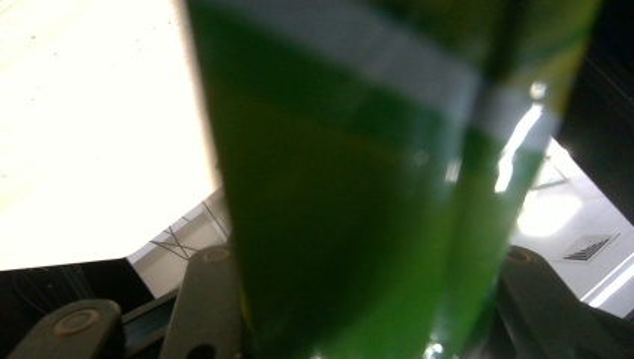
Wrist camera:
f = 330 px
Q1. Give the depth of the point at (27, 177) relative to the camera. A rough figure will do.
A1. 22 centimeters

Q2. What is the Euclidean distance between the point at (85, 157) and the point at (135, 287)? A rough figure will do.
A2. 73 centimeters

Q3. I want to know how far the point at (27, 38) is from the camera. A rough figure will do.
A3. 16 centimeters

Q4. From the camera's point of view, is the point at (44, 272) more than 200 centimeters away?
A4. no

Q5. So is the point at (132, 141) further from the camera than 41 centimeters, would you say?
A5. no

Q6. What is the distance between the camera and the point at (85, 157)? A rough figure will do.
A6. 24 centimeters

Q7. For the point at (135, 287) and the point at (38, 256), which is farther from the camera?
A7. the point at (135, 287)

Q8. Find the real distance, not the image one, between the point at (27, 38) and the point at (132, 141). A rough figure will do.
A8. 11 centimeters

